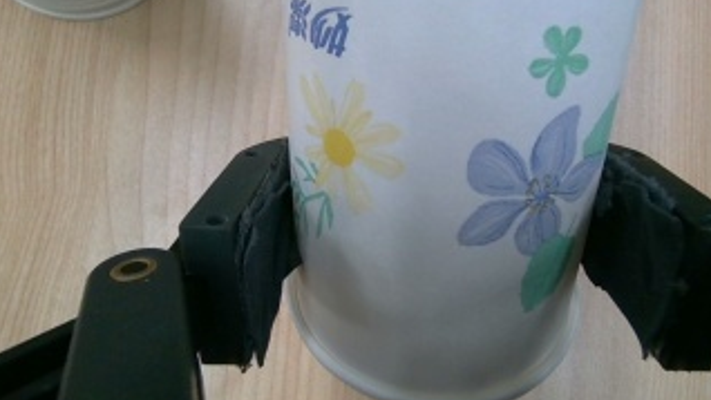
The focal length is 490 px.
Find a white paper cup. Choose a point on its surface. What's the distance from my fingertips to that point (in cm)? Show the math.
Where the fingertips would meet: pixel (429, 176), depth ≈ 11.2 cm
White paper cup: pixel (463, 3), depth ≈ 5.9 cm
Forward = object depth - fingertip depth = 5.9 - 11.2 = -5.3 cm
Right of the fingertips ≈ 0.0 cm
Down from the fingertips ≈ -2.2 cm
Total distance = √(forward² + right² + down²) = √((-5.3)² + 0.0² + (-2.2)²) = 5.7 cm
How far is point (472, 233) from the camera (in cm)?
7.3
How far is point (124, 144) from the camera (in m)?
0.173
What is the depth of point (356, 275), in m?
0.082
